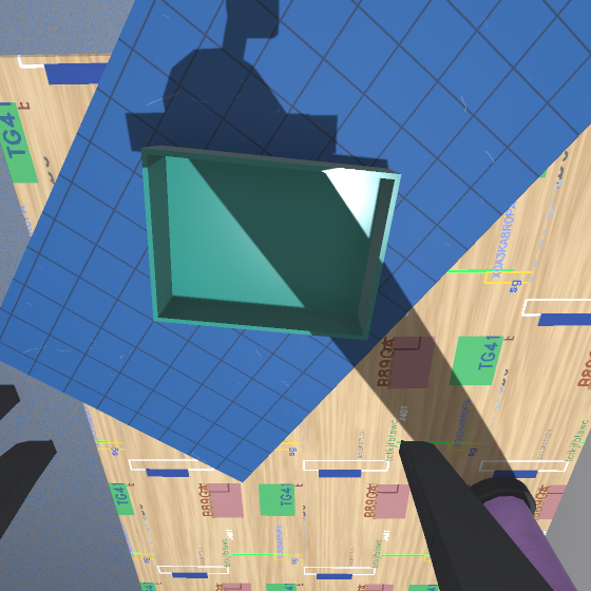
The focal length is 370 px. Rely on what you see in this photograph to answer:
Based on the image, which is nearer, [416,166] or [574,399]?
[416,166]

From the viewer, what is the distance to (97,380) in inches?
17.02

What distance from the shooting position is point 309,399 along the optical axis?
1.443 feet

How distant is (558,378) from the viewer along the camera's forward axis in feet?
1.387

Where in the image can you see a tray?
[265,241]

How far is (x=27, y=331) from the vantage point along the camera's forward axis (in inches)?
15.99

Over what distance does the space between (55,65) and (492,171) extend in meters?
0.382

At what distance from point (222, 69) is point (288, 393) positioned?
334 millimetres

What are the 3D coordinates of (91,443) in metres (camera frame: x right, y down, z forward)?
(-0.972, 0.706, 1.751)

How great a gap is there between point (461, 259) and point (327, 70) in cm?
21.3

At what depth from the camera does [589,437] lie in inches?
24.21

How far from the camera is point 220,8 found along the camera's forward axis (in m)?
0.284

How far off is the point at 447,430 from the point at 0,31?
154.2cm

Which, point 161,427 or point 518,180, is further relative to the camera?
point 161,427

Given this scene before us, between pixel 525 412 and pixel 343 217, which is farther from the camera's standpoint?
pixel 525 412

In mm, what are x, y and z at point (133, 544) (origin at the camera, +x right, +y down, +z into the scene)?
(-246, 378, 560)

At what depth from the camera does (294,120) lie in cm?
31.5

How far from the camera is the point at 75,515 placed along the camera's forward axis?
1968 mm
